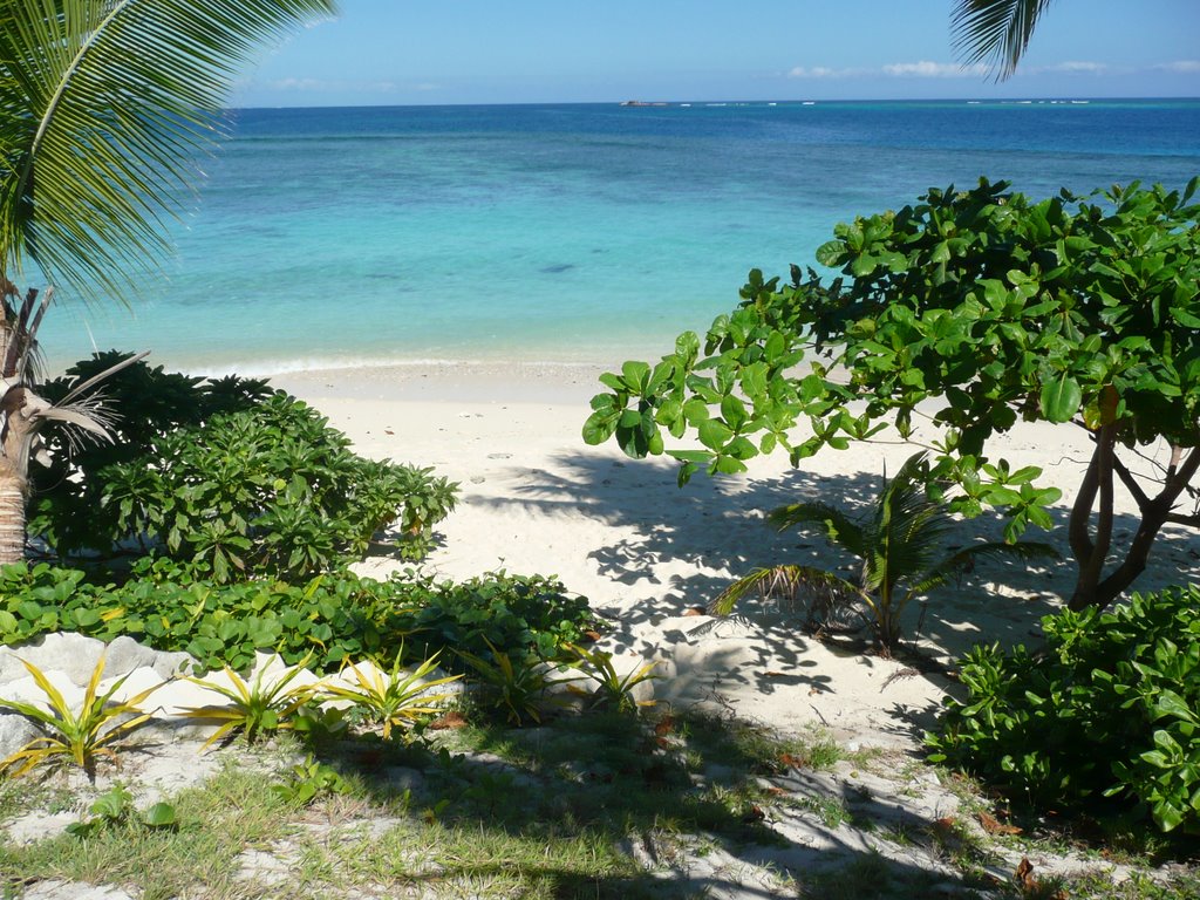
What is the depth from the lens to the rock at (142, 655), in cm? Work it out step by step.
Edges: (105, 661), (196, 662)
Real size parallel to the image plane ≈ 35.9 cm
Size in pixels = √((196 − 105)² + (662 − 661)²) = 91 px
Focal length ≈ 1030 px
Distance = focal length × real size ÷ size in pixels = 1030 × 35.9 ÷ 91 = 406.3 cm
